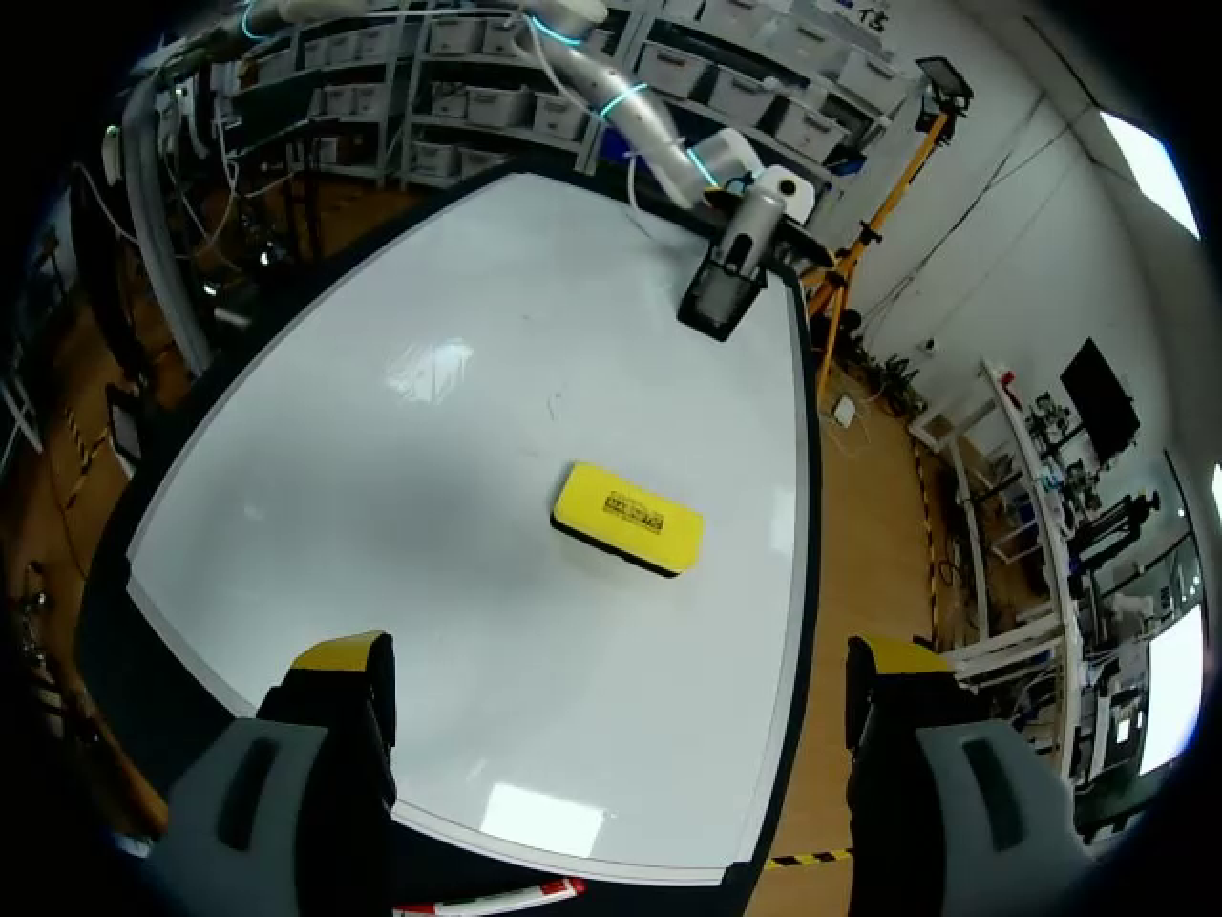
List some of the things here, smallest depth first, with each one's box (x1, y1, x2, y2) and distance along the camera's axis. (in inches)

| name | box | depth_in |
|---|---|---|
| white workbench | [130, 174, 819, 885] | 11.0 |
| yellow whiteboard eraser | [552, 462, 705, 577] | 11.4 |
| gray storage bin | [458, 147, 510, 180] | 64.9 |
| gray storage bin | [411, 141, 458, 178] | 66.7 |

